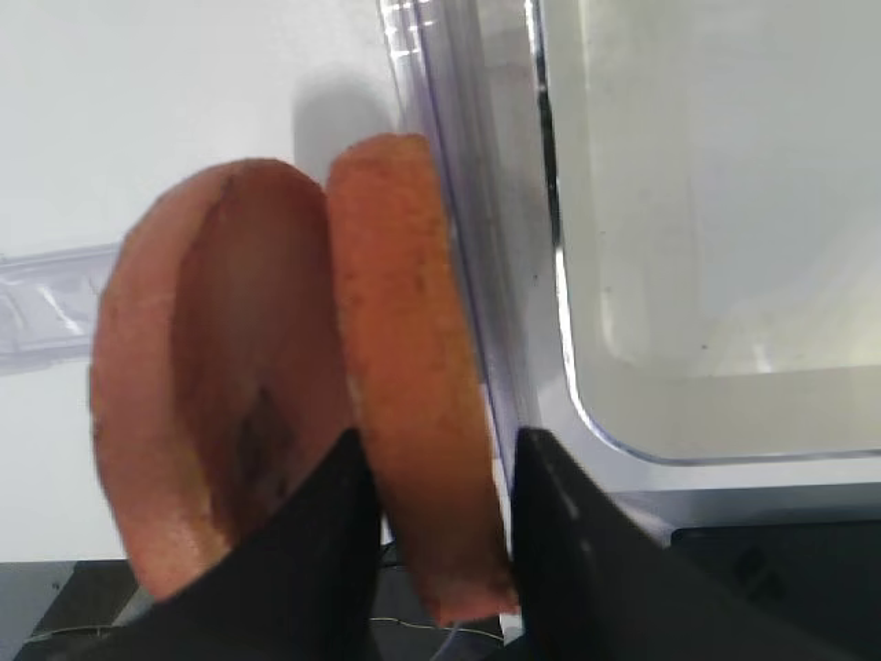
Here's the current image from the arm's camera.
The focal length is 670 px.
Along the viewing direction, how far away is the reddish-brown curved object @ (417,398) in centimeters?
roughly 8.8 cm

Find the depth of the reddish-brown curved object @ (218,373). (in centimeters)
roughly 10.7 cm

